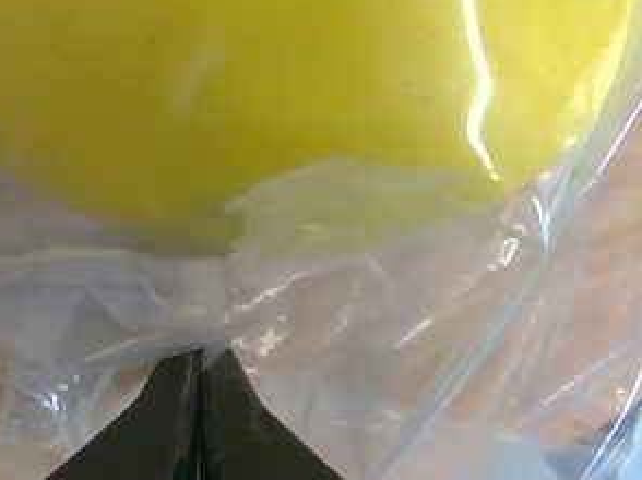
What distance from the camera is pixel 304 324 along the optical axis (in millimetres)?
165

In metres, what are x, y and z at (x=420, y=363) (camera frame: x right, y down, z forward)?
(0.021, 0.027, 0.193)

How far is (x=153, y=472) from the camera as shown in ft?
0.28

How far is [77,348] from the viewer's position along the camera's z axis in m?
0.13

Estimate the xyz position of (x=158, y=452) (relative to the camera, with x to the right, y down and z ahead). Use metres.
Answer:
(-0.018, 0.023, 0.092)

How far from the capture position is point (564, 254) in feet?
0.69

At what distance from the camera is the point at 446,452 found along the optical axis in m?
0.21

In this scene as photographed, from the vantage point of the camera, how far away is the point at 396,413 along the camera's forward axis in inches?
7.71

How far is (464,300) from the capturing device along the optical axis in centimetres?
19.4

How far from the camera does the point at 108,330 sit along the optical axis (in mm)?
135

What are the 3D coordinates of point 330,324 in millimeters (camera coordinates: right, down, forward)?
(2, 17, 170)

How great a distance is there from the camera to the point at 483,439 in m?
0.22
